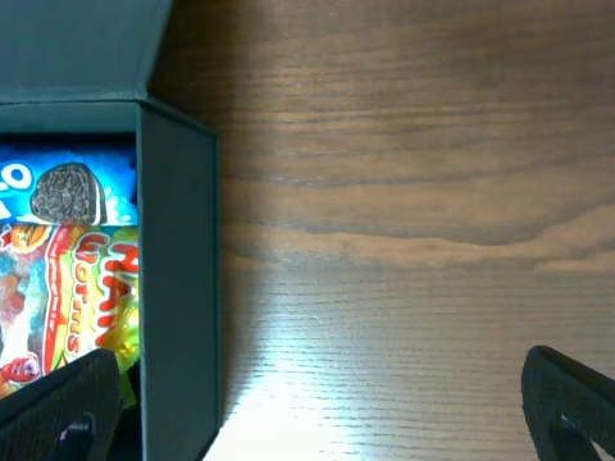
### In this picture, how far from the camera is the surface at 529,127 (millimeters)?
About 215 millimeters.

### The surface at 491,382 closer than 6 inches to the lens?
No.

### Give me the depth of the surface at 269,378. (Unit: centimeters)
Looks like 24.7 centimeters.

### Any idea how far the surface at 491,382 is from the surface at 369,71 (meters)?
It's about 0.184 meters.

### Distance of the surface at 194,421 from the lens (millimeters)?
The surface at 194,421 sits about 216 millimeters away.

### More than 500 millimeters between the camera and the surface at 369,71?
No.

